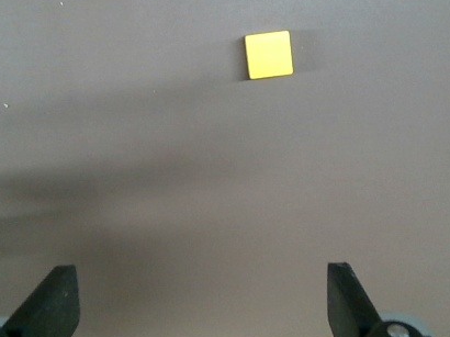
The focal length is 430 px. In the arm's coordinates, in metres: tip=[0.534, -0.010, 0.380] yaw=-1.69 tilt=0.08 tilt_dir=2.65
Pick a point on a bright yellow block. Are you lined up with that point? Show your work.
Bright yellow block: at (268, 49)
Where the gripper would land: (228, 104)
Gap right in the picture ≈ 0.049 m
Gap up in the picture ≈ 0.069 m
Picture right, in the arm's axes = (cos(yaw), sin(yaw)) = (cos(-1.69), sin(-1.69)) = (-0.119, -0.993)
Picture up, in the arm's axes = (-sin(yaw), cos(yaw)) = (0.993, -0.119)
Move = gap right × picture right + gap up × picture up = 0.049 × (-0.119, -0.993) + 0.069 × (0.993, -0.119) = (0.063, -0.057) m
New position = tip + move = (0.534, -0.010) + (0.063, -0.057) = (0.597, -0.067) m
Length of the move = √(0.063² + (-0.057)²) = 0.085 m
Lined up (within 0.02 m)? 0.085 ≥ 0.02, so no
